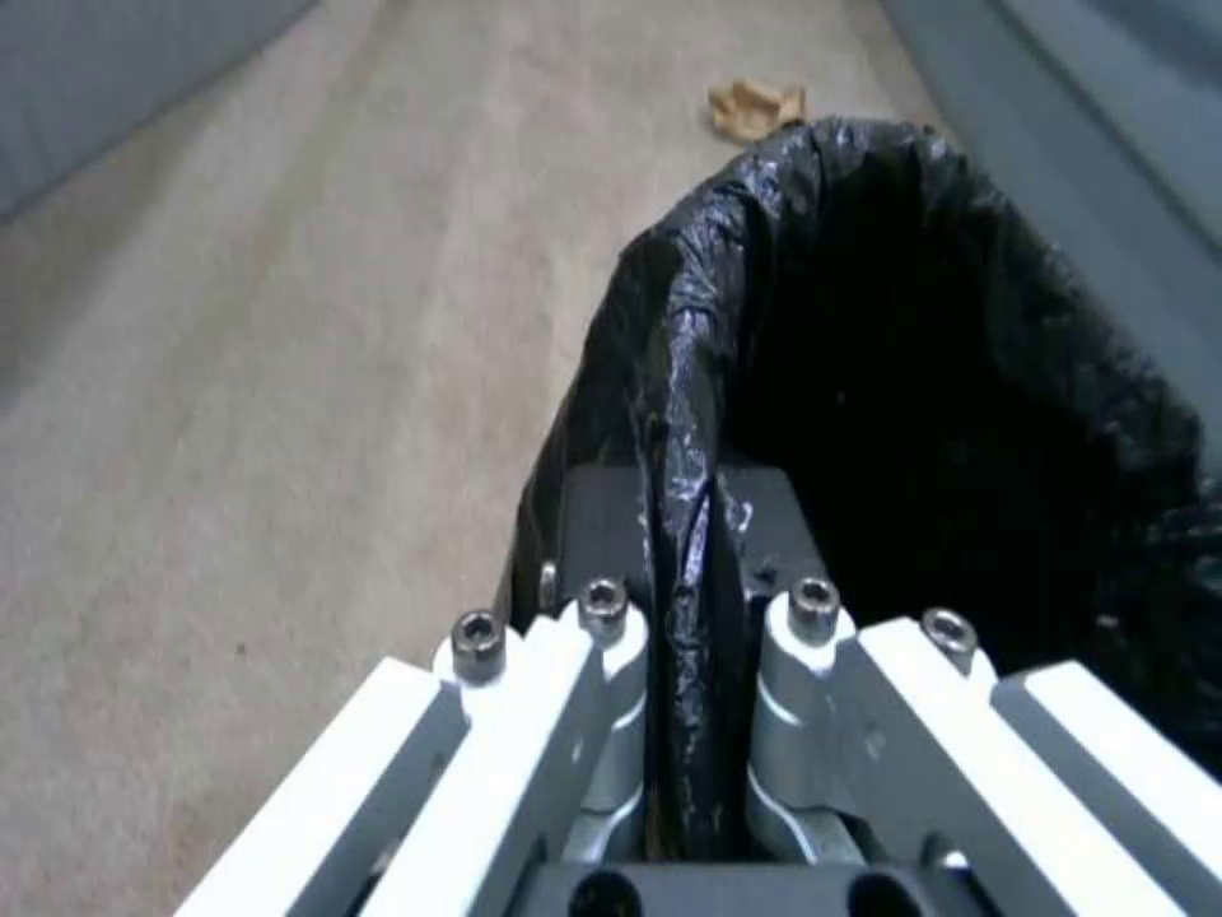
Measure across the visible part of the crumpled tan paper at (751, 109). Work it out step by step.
Physical size ≈ 15.6 cm
Edges: (709, 117), (805, 101)
Size in the image = sqrt((805 - 709)^2 + (117 - 101)^2) = 97 px
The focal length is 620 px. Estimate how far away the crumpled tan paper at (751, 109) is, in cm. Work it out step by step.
Distance from the camera = focal length * physical size / size in the image = 620 * 15.6 / 97 = 99.7 cm
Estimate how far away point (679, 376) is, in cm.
12.4
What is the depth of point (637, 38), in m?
1.19
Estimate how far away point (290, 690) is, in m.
0.43
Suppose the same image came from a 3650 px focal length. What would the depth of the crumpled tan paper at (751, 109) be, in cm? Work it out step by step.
Distance from the camera = focal length * physical size / size in the image = 3650 * 15.6 / 97 = 587.0 cm
